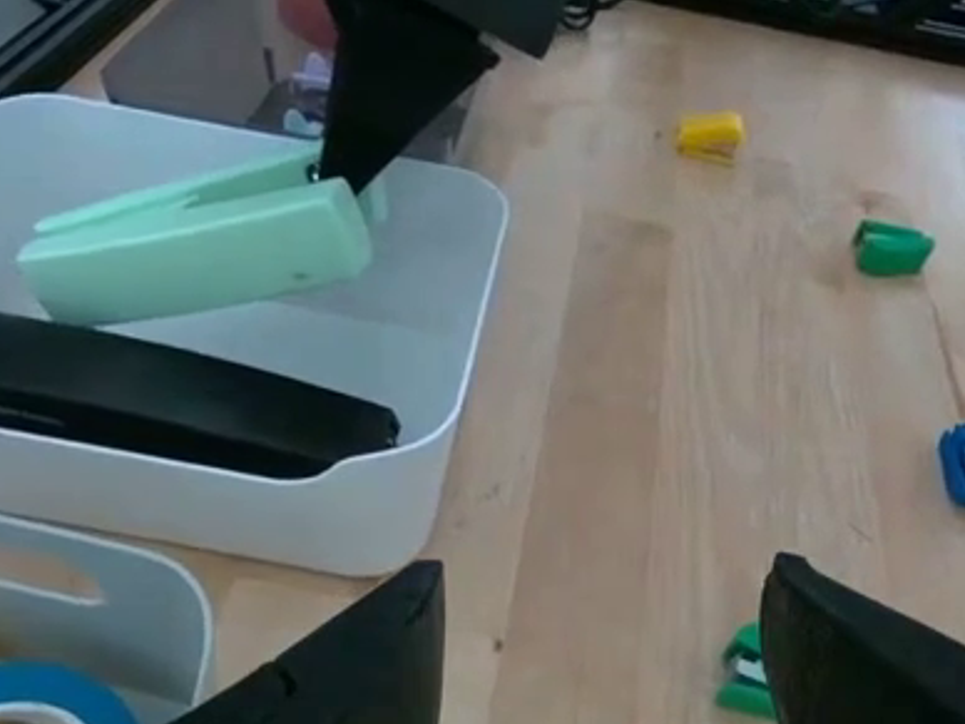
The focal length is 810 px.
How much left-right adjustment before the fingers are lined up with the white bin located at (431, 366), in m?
left by 0.050m
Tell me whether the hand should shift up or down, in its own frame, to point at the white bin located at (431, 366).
down
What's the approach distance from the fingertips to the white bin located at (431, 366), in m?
about 0.237m
